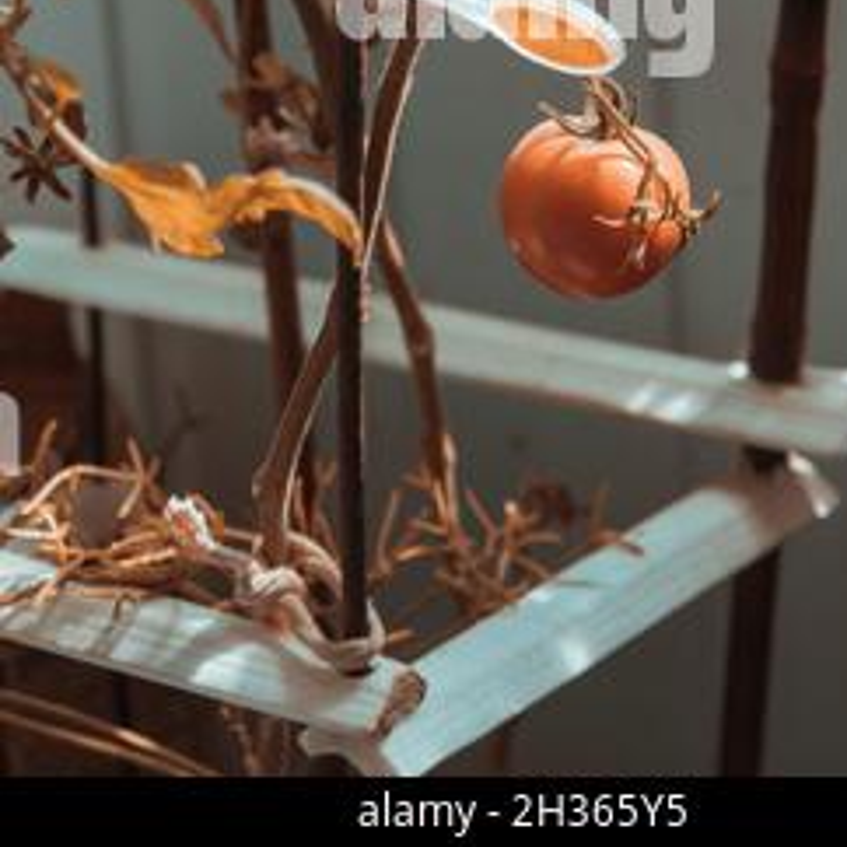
**Set the gripper width for the wooden slat located at x=593, y=610: how wide is it (m)? Just the number.**
0.03

**how wide the ripe tomato is (m)? Just the number.**
0.06

**The tomato calyx located at x=652, y=180 — how long is it (m)? Just the number.**
0.05

**Which sits in front relative to the camera, the wooden post located at x=778, y=299 or the tomato calyx located at x=652, y=180?**
tomato calyx

